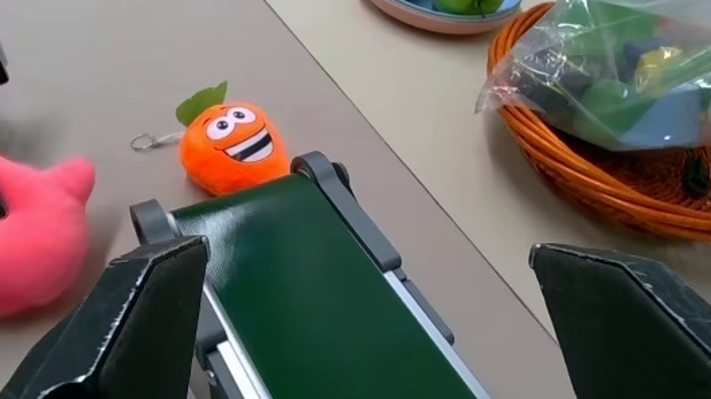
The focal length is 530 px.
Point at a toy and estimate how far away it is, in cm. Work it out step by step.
Pixel: (231, 149)
Edge pixels: (180, 155), (270, 122)
Size in pixels = √((270 − 180)² + (155 − 122)²) = 96 px
Physical size ≈ 6.4 cm
Distance = focal length × physical size / size in pixels = 530 × 6.4 / 96 = 35.3 cm
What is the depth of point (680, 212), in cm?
34.5
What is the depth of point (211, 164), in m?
0.34
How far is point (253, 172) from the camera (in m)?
0.34
